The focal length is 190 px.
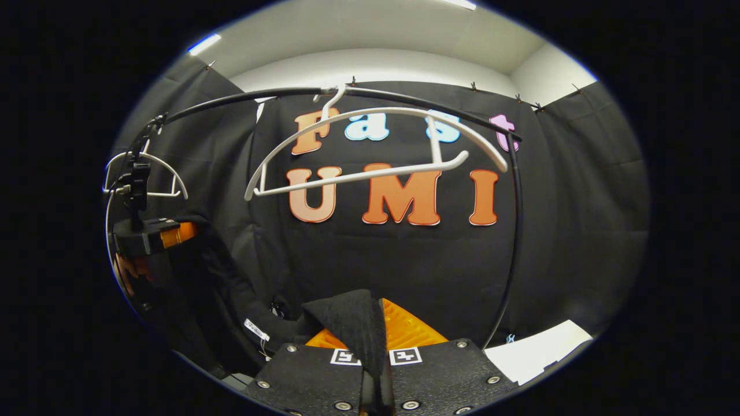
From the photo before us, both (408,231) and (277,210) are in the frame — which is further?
(277,210)

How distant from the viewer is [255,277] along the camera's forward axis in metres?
0.807

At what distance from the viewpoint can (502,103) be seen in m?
0.800

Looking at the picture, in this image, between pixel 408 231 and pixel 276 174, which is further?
pixel 276 174

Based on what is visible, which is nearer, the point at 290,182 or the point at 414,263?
the point at 414,263

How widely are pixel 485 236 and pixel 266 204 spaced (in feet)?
3.963

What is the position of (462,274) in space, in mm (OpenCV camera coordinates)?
(439, 337, 762)

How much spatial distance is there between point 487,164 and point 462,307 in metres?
0.852

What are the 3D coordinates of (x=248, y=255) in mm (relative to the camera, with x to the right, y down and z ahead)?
(-671, 265, 818)

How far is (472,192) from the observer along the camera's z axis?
80.6 cm

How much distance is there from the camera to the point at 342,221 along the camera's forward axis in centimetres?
89.6

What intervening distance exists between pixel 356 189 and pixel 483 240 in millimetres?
694

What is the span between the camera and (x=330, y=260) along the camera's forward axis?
879 millimetres

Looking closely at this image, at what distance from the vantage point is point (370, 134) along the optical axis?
919 millimetres

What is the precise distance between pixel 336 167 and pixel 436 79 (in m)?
1.029

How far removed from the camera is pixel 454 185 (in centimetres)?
82.5

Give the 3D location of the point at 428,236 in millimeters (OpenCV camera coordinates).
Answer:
(262, 127, 817)

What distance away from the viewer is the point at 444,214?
818 millimetres

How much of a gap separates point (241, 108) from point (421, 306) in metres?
1.729

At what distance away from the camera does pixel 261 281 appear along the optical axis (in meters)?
0.824

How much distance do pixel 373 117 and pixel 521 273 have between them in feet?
4.317
